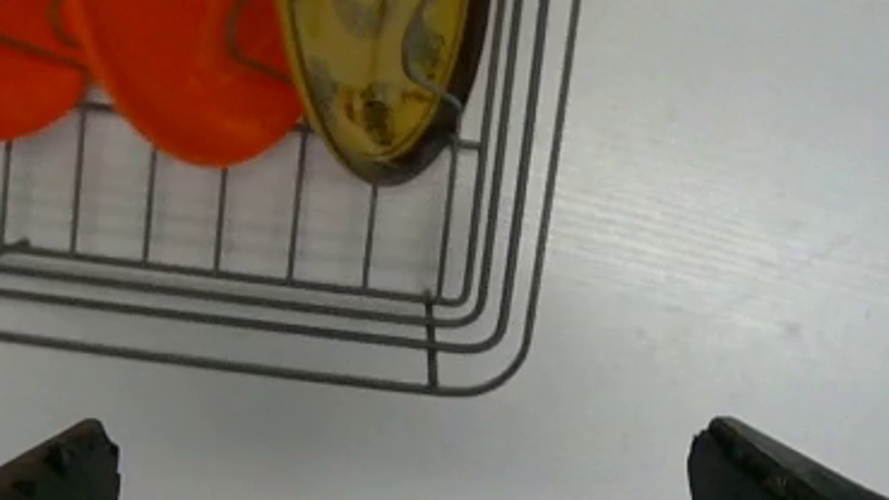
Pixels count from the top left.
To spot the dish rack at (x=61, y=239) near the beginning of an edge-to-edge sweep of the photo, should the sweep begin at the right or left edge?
Left.

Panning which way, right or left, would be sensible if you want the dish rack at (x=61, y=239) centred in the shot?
Left.

